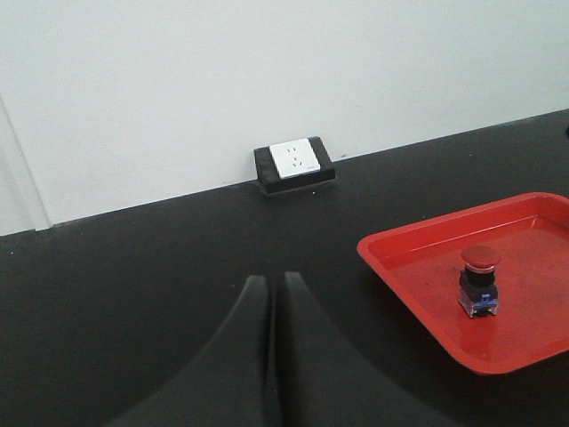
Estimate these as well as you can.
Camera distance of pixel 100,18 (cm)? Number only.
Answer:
75.6
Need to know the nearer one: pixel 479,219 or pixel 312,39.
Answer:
pixel 479,219
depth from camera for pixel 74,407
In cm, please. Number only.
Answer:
45.7
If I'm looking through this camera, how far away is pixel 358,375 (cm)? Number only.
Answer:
7.2
